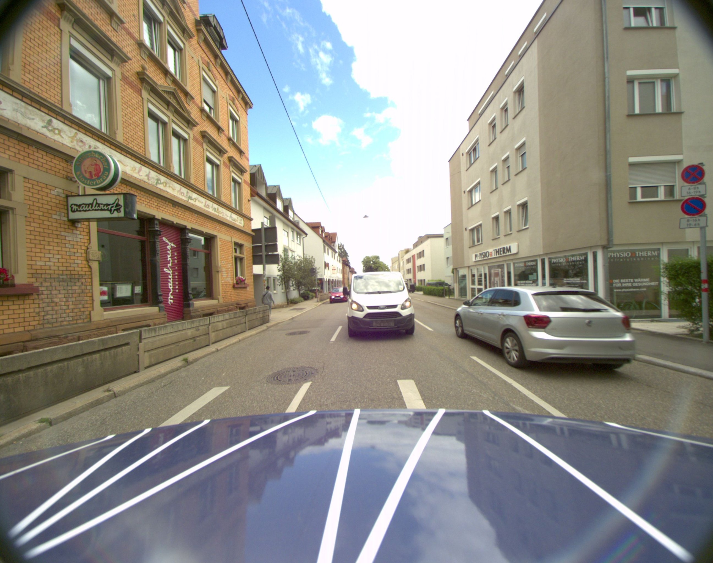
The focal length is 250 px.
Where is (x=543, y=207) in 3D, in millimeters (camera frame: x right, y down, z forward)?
(7756, -3182, 10461)

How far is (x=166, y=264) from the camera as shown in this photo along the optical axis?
7935mm

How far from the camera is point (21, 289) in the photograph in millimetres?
4414

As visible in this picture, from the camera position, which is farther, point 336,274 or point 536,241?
point 336,274

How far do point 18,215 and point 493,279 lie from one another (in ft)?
58.4

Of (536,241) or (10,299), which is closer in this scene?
(10,299)

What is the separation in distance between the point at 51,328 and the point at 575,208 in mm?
14661

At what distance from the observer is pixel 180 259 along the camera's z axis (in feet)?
27.7

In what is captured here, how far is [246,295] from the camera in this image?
12645mm

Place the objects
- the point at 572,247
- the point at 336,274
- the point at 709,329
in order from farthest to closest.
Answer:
the point at 336,274 → the point at 572,247 → the point at 709,329

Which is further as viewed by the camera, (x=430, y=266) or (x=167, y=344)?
(x=430, y=266)

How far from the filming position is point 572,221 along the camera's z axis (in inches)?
358

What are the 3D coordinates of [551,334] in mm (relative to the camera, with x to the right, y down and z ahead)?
(2708, 695, 3501)

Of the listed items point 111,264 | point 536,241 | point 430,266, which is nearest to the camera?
point 111,264

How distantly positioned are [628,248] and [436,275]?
36877mm

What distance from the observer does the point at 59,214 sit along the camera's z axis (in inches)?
197

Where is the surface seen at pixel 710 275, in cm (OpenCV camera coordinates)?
(722, -19, 513)

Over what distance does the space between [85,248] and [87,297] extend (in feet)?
3.50

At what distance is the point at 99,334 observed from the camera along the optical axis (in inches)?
221

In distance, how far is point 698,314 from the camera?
5.45 meters

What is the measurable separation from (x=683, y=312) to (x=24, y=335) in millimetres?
13440

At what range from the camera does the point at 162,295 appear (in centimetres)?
772

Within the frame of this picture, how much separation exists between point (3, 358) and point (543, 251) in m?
15.4
